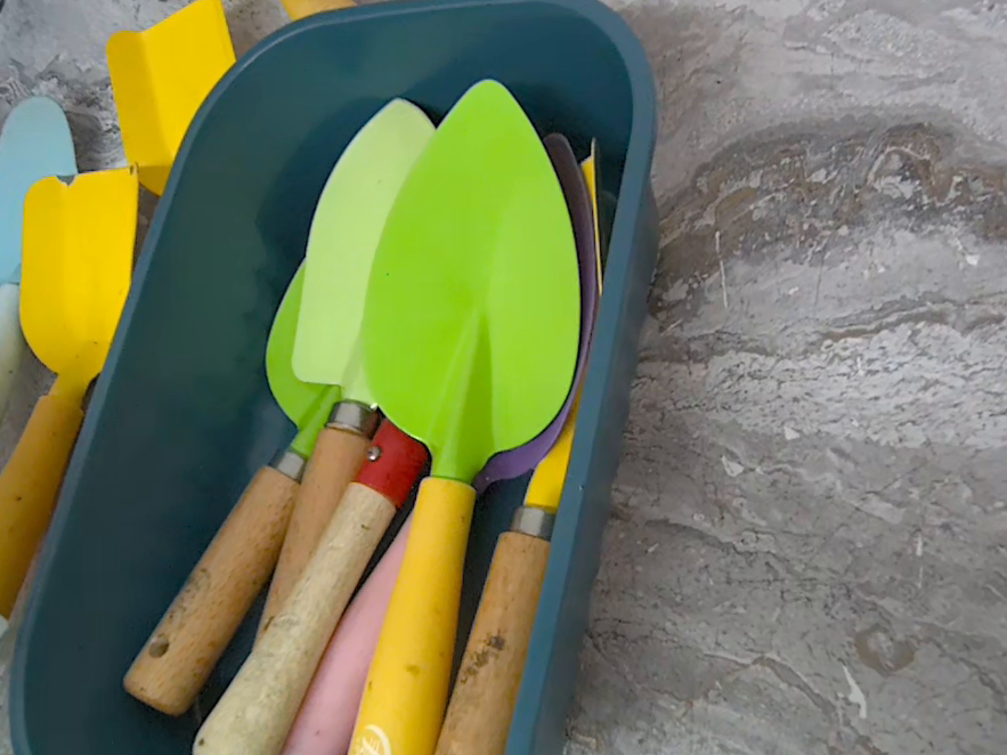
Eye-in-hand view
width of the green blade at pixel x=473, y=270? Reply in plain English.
Probably around 2.6 inches.

